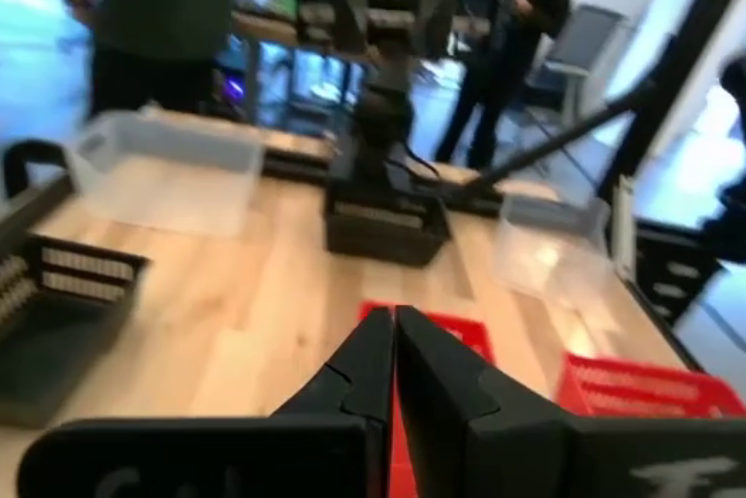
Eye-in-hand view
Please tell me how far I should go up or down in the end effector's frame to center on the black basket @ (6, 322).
128 mm down

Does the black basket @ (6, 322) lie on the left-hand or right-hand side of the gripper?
left

